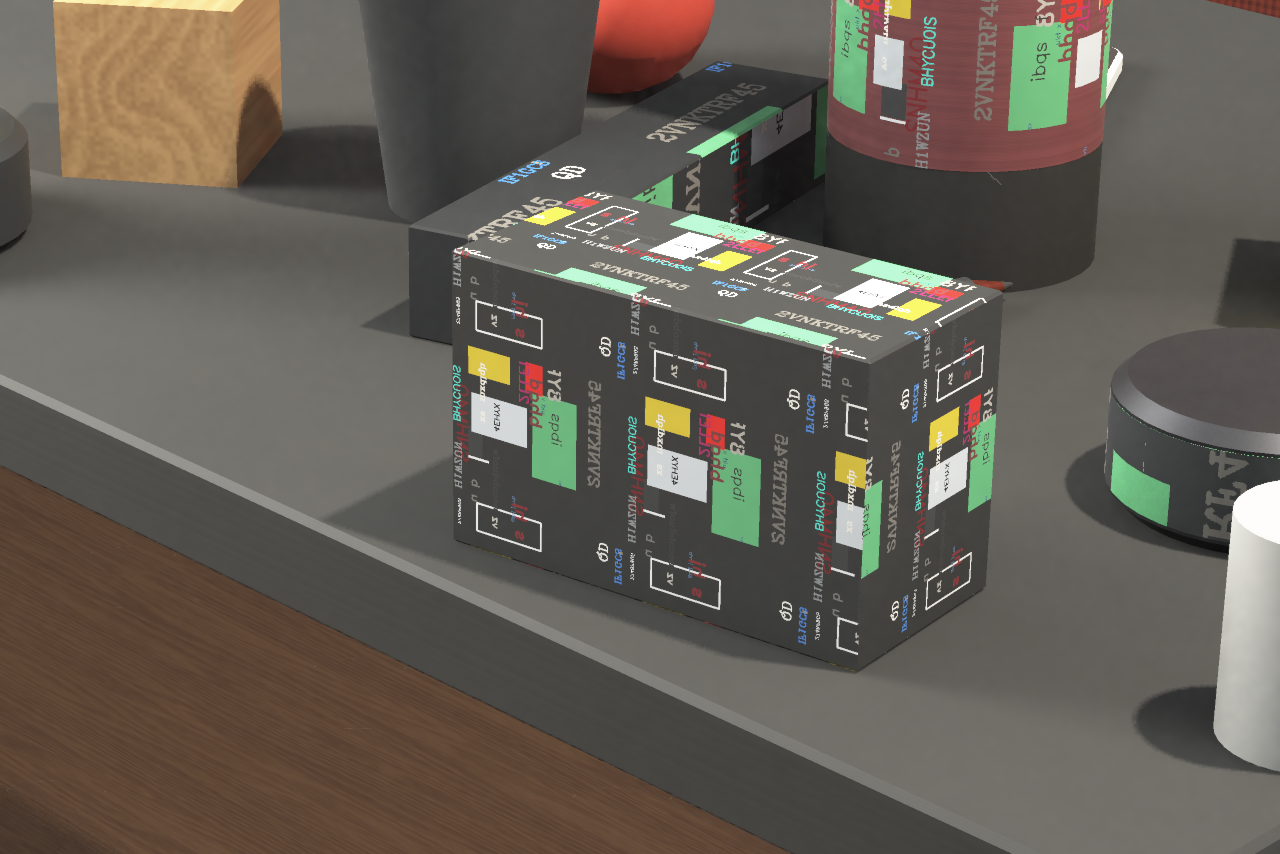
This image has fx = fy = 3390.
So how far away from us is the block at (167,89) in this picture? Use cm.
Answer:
about 113.2cm
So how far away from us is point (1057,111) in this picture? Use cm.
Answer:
about 104.3cm
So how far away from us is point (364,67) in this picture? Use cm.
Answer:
about 127.6cm
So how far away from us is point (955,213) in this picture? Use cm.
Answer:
about 104.8cm
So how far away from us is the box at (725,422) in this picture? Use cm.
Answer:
about 81.3cm
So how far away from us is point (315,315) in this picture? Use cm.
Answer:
about 103.1cm
